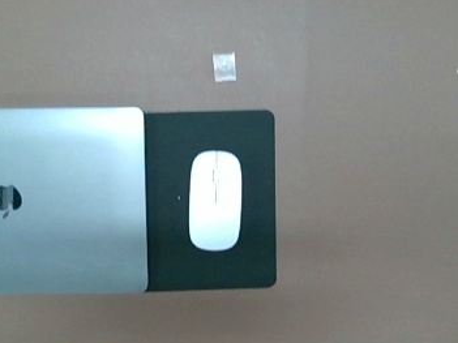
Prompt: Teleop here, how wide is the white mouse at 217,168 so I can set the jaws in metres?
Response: about 0.058 m

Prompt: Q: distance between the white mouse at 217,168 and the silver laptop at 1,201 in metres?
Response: about 0.243 m

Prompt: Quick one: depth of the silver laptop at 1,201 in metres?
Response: about 0.563 m

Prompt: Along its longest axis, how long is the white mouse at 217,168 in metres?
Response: about 0.116 m

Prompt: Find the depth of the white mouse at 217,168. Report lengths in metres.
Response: about 0.575 m

